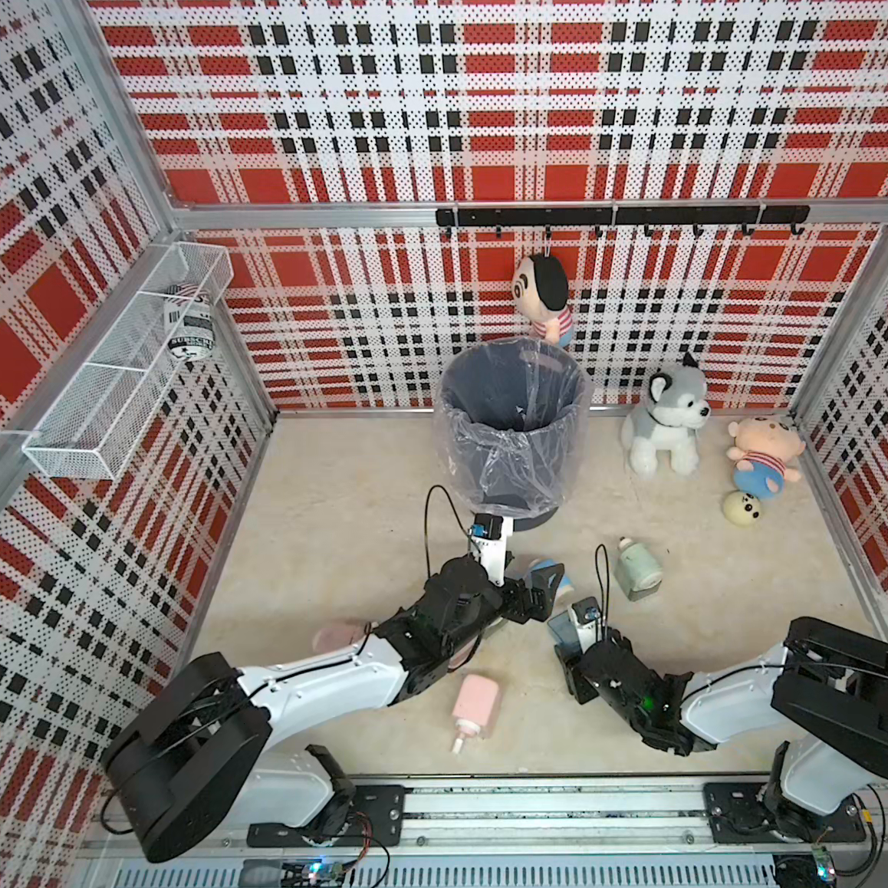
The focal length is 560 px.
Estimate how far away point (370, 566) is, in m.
1.011
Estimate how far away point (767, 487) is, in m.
1.027
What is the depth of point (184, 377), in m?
0.977
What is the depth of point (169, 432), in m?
0.939
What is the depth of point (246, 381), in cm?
116.4
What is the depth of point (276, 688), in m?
0.482
